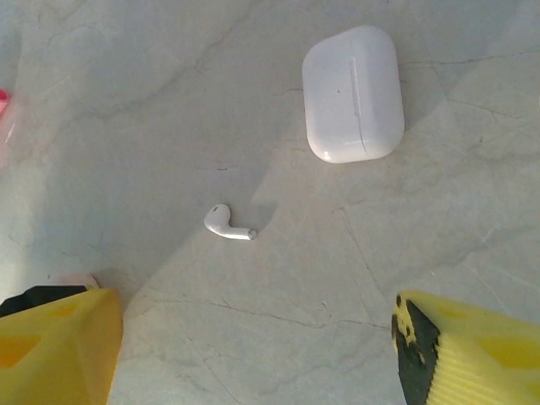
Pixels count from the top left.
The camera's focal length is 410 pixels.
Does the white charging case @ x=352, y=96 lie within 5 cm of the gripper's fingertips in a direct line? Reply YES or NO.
NO

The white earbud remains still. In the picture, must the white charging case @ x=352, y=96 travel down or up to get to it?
down

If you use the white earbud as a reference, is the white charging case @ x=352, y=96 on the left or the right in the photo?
right

